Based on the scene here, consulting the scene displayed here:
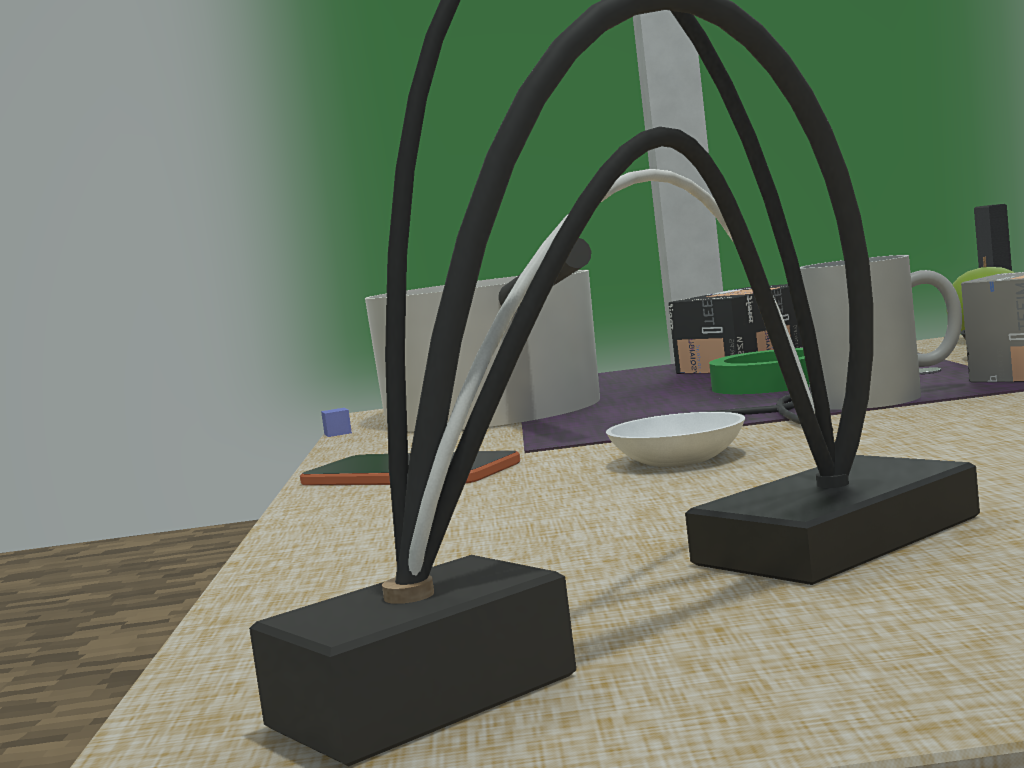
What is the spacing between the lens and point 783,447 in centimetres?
79.8

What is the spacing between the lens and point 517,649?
0.415 m

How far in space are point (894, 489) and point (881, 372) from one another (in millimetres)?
375

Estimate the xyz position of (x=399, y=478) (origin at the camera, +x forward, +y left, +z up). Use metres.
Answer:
(0.419, 0.037, -0.031)

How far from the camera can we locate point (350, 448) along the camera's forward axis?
1.026 m

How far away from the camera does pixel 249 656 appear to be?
1.638 ft

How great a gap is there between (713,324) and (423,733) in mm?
849

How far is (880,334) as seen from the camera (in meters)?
0.889

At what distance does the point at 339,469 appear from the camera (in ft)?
2.876

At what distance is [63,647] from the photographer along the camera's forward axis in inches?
156.52

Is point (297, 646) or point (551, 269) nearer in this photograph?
point (297, 646)

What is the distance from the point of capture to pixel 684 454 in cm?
76.2

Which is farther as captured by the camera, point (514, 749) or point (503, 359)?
point (503, 359)

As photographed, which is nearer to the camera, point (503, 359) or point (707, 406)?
point (503, 359)

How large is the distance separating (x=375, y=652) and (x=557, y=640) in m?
0.072

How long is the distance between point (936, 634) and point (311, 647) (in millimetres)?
210

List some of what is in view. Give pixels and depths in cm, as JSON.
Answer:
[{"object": "box", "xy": [724, 327], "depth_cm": 118.8}, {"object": "bowl", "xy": [677, 445], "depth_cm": 75.6}]

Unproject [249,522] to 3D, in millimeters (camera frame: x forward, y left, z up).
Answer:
(5617, 1171, -618)
